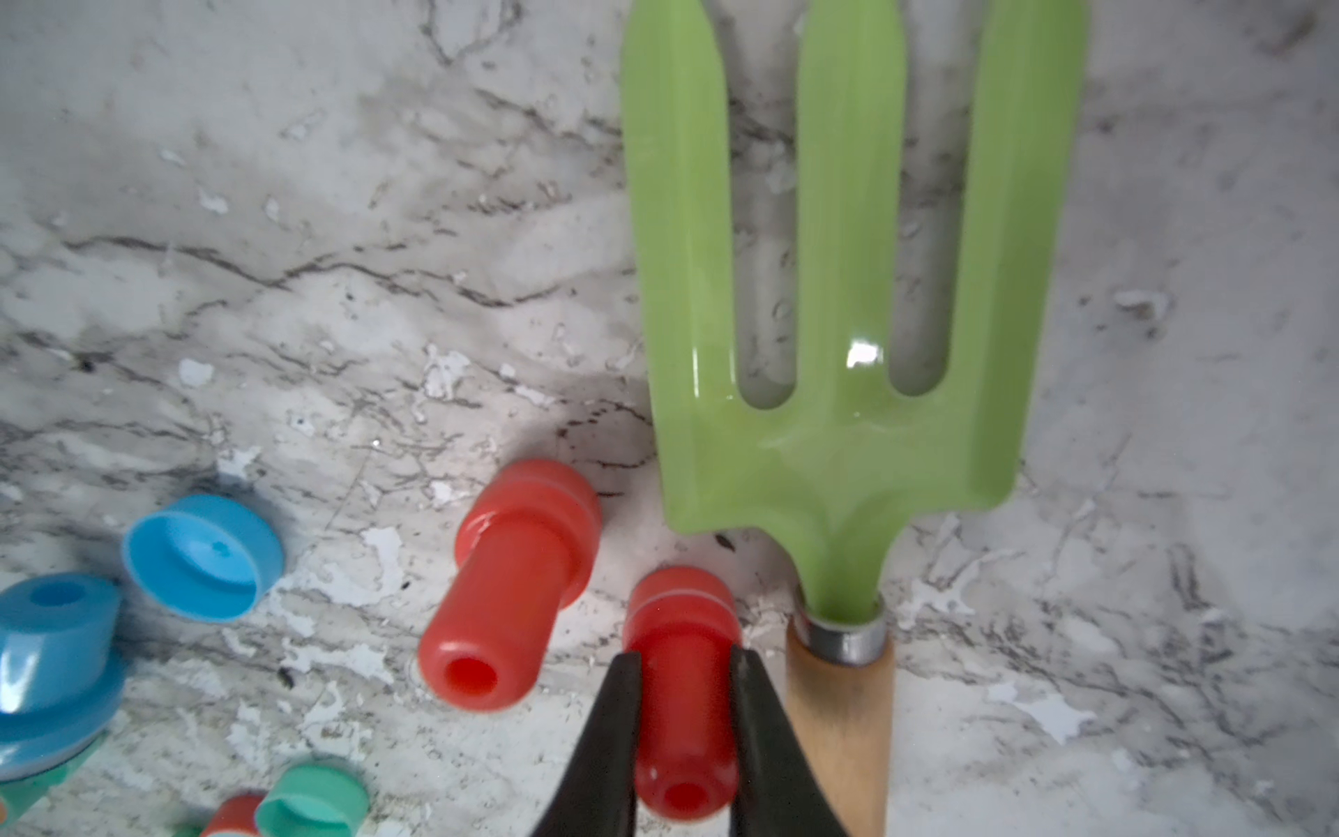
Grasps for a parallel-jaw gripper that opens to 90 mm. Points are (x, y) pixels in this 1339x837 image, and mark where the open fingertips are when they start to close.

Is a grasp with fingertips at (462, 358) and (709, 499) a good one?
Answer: No

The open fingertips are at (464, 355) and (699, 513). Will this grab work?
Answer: No

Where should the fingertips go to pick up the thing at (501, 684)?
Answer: [[435, 569], [633, 498]]

